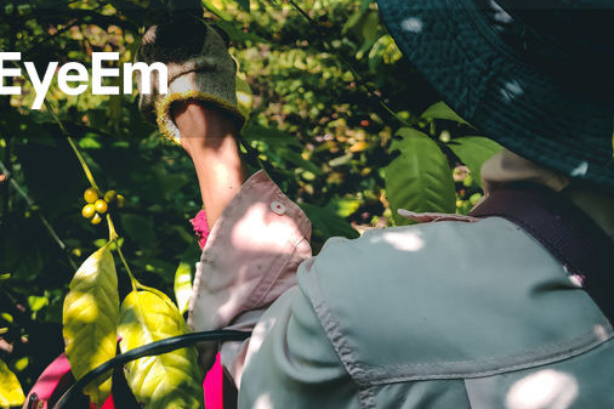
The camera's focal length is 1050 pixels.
* **the yellow knit glove @ <188, 70> grip opening:** 8.8 centimeters
* **the yellow knit glove @ <188, 70> distance to camera:** 96.0 centimeters
* **the jacket sleeve @ <278, 344> distance from lens:** 66.9 centimeters
* **the hat brim @ <563, 115> depth from viewpoint:** 61.0 centimeters
